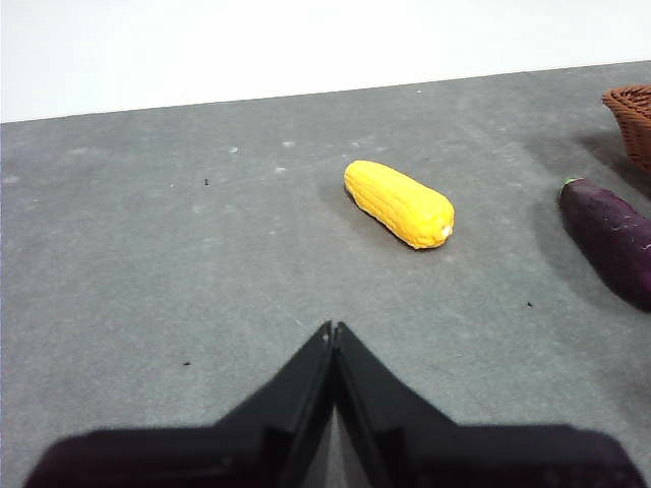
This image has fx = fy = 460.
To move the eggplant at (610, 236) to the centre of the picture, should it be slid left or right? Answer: Left
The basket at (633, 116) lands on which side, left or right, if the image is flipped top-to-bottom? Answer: Right
